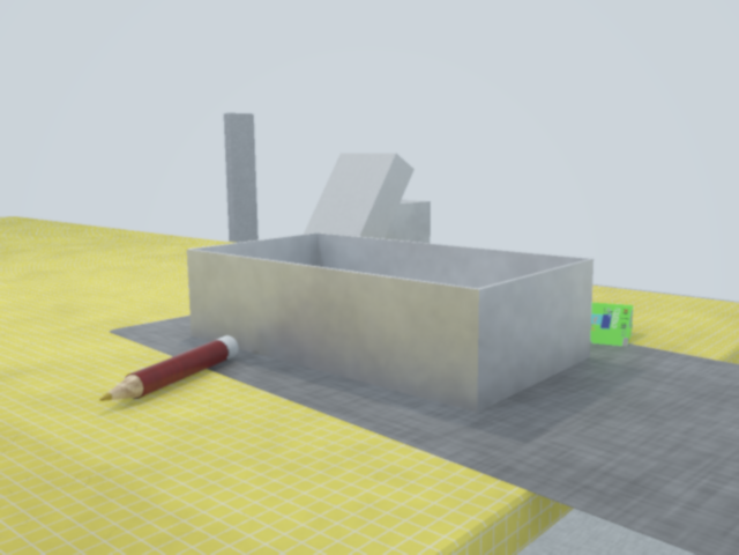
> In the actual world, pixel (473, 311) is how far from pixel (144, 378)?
8.8 in
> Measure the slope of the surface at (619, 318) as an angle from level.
25 degrees
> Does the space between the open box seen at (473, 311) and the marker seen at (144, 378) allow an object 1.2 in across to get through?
Nope
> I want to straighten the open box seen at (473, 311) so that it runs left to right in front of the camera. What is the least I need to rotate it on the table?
41 degrees
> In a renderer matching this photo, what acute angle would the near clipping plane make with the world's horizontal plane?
80 degrees
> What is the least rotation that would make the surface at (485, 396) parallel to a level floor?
90 degrees
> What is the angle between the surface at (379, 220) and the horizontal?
90 degrees
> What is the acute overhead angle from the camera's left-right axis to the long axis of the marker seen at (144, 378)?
65 degrees
